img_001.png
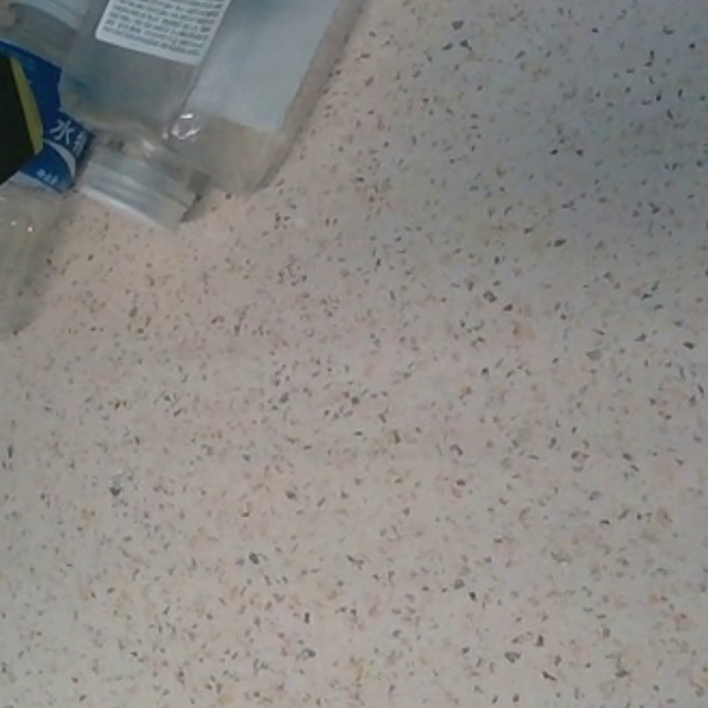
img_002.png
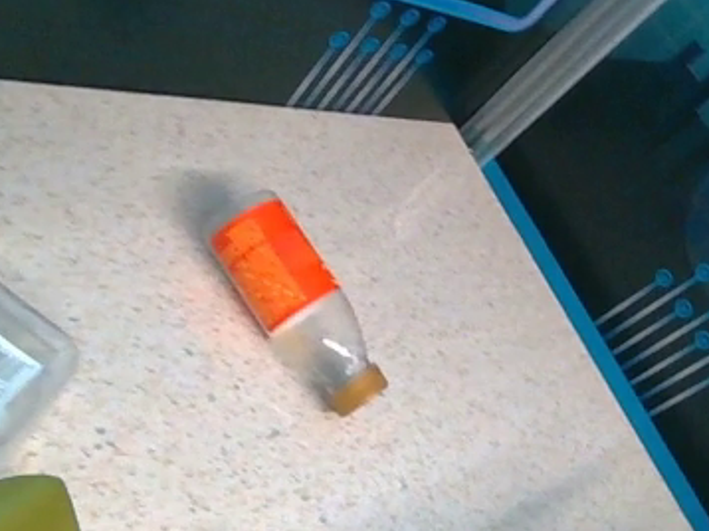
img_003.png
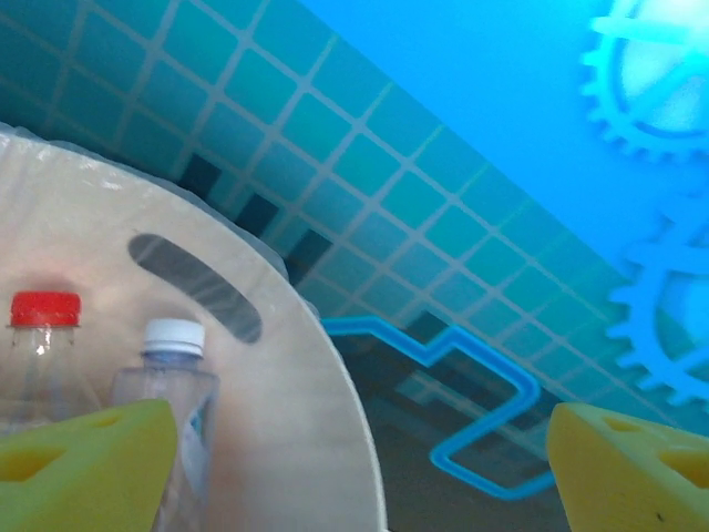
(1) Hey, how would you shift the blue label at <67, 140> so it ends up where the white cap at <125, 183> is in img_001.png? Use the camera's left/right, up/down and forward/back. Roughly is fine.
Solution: right by 27 millimetres, down by 20 millimetres and back by 15 millimetres
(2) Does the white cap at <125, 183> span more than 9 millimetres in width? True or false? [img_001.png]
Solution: true
